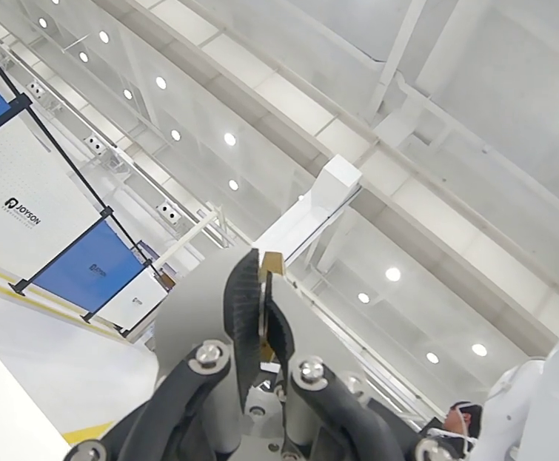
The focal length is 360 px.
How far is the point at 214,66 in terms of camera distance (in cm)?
662.8

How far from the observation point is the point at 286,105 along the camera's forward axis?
6.45m

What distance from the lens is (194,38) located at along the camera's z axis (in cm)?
678.0

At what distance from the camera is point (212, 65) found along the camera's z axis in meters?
6.64

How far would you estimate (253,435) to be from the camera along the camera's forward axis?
0.459 ft

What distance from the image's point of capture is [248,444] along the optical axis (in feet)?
0.45

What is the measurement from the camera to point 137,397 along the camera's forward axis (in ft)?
11.18

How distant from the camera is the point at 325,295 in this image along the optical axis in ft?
24.99

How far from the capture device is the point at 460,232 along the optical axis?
18.268ft
